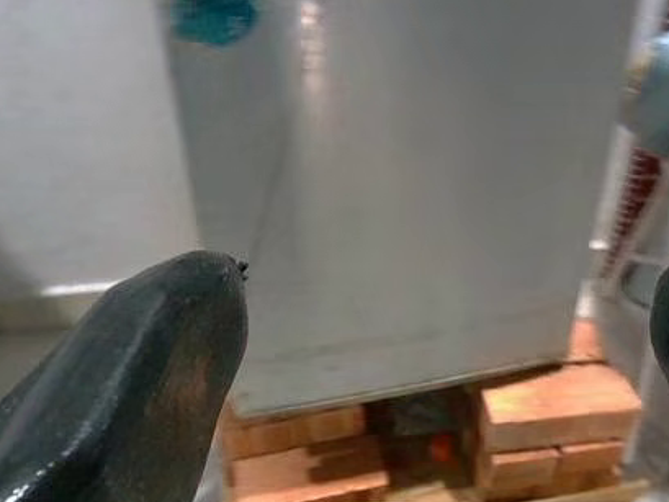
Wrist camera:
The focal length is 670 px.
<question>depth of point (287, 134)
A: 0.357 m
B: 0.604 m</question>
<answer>B</answer>
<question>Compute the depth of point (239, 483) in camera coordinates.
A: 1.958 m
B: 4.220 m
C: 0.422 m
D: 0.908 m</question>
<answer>D</answer>
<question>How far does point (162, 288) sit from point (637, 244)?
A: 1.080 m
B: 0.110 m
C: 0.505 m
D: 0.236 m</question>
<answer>A</answer>
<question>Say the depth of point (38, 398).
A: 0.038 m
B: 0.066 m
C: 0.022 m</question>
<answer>B</answer>
